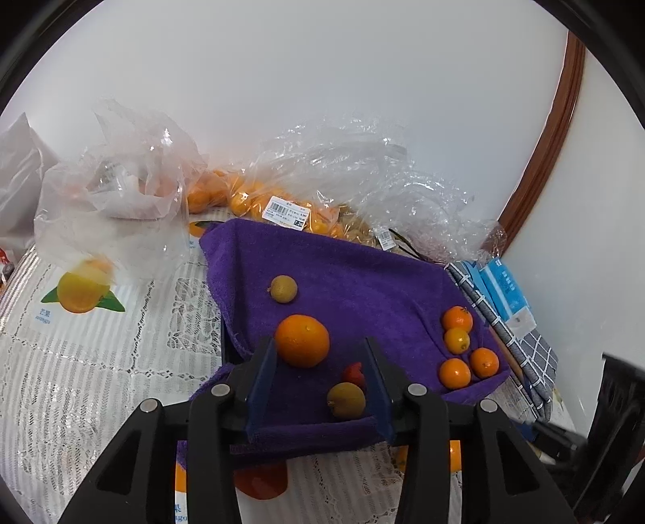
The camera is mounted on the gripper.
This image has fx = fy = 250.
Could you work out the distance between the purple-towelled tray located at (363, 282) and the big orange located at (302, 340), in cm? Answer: 15.7
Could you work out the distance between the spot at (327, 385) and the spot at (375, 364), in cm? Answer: 9.6
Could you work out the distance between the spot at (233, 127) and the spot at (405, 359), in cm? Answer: 38.9
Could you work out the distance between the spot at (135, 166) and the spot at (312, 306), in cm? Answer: 20.9
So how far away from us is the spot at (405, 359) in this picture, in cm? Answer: 22.9
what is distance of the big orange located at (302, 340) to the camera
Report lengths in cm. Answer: 16.8
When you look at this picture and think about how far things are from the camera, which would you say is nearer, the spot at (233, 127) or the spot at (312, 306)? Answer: spot at (312, 306)
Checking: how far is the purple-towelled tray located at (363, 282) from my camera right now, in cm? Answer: 30.5
